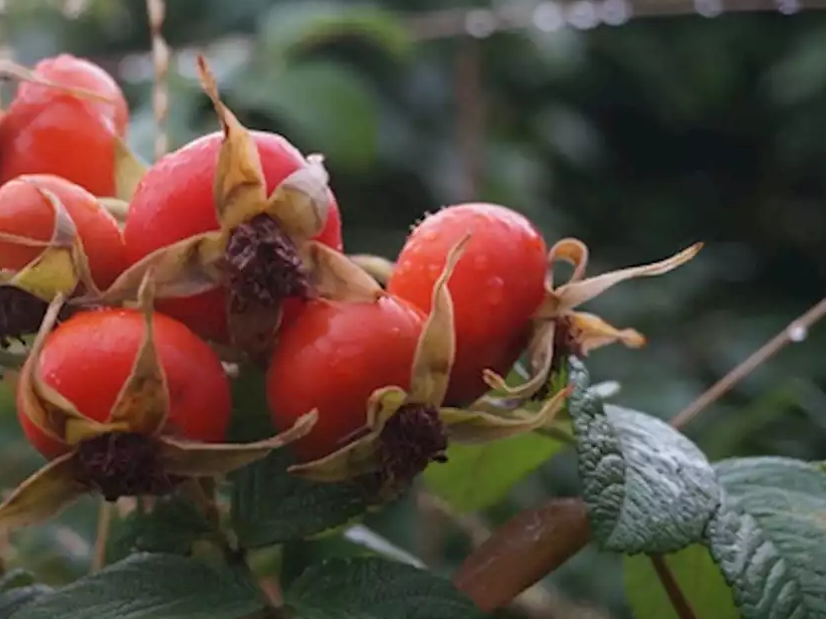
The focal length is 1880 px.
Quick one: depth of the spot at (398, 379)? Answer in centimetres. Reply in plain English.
The z-distance from the camera to the spot at (398, 379) is 20.2 centimetres.

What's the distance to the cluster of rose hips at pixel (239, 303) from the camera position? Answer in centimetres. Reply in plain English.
The range from the camera to the cluster of rose hips at pixel (239, 303) is 20.6 centimetres.

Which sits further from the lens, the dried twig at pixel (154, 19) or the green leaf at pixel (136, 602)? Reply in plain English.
Depth comparison of the green leaf at pixel (136, 602) and the dried twig at pixel (154, 19): the farther is the dried twig.

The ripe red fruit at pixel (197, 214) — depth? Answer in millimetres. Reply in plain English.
The ripe red fruit at pixel (197, 214) lies at roughly 206 millimetres from the camera.

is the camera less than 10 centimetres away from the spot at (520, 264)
no

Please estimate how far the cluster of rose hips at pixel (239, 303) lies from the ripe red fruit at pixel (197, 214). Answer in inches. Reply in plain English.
The estimated distance from the ripe red fruit at pixel (197, 214) to the cluster of rose hips at pixel (239, 303) is 0.4 inches.

